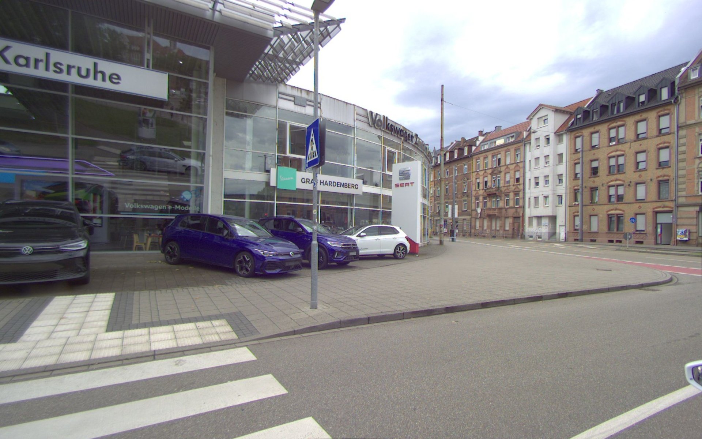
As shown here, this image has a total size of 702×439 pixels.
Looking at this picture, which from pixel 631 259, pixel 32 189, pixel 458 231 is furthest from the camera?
pixel 458 231

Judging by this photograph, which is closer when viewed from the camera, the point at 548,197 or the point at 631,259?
the point at 631,259

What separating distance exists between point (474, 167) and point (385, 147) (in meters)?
50.5

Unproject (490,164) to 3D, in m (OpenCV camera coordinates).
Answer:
(23.55, -9.47, 62.03)

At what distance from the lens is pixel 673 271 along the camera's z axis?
13451mm

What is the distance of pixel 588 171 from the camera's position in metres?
45.5

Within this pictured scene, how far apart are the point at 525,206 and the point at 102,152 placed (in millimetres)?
52851

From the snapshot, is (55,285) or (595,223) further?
(595,223)

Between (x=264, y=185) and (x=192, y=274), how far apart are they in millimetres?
8385

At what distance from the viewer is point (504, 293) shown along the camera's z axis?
7874mm

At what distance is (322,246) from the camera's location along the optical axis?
11.2 meters

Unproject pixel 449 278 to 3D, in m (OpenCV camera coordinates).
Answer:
(2.62, 1.46, 9.78)

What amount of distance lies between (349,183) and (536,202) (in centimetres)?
4331

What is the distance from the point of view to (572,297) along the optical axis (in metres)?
8.11

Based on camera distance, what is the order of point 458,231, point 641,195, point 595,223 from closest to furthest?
point 641,195, point 595,223, point 458,231

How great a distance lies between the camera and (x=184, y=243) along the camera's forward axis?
32.0 ft

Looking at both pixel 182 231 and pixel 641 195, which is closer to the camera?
pixel 182 231

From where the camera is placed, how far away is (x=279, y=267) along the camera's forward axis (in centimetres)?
919

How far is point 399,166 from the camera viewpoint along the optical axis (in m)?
19.0

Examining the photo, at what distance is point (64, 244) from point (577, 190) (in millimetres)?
51591

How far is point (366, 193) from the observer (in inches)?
801

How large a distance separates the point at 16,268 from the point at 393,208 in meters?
15.2

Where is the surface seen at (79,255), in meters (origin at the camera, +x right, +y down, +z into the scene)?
(-5.38, 0.64, 7.05)
